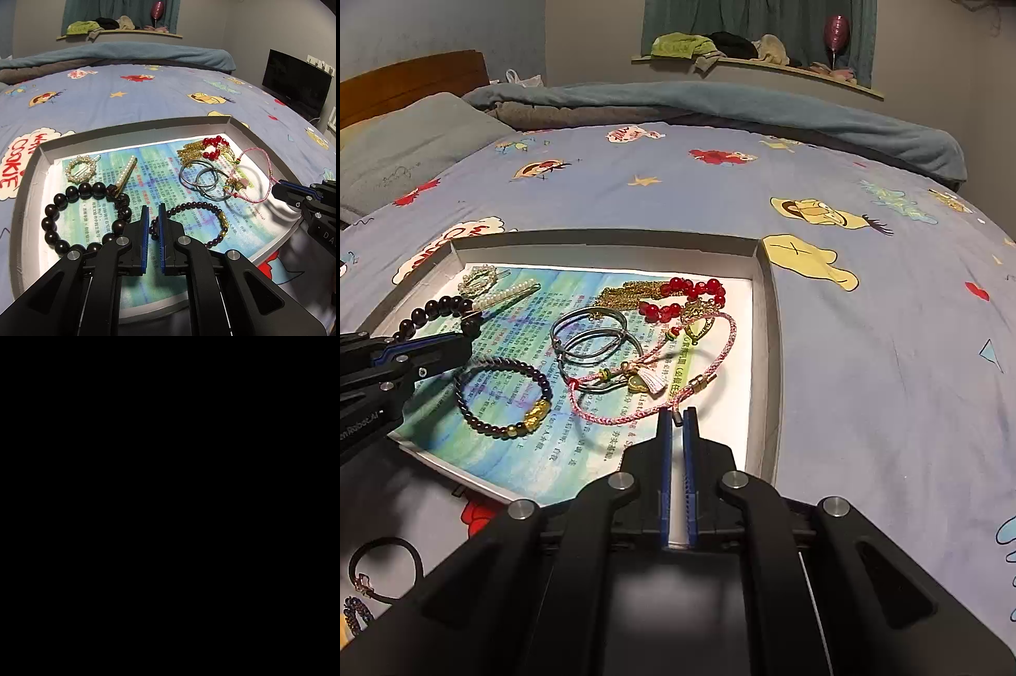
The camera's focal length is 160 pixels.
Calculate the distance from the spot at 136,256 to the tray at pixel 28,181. About 5.6 inches
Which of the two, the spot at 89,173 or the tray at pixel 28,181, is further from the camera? The spot at 89,173
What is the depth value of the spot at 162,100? About 14.2 inches
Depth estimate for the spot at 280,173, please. About 6.9 inches
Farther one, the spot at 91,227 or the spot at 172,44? The spot at 172,44
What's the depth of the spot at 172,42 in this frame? About 65.5 inches
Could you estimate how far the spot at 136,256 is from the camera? About 2.6 inches
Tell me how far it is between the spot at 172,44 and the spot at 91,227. About 91.7 inches
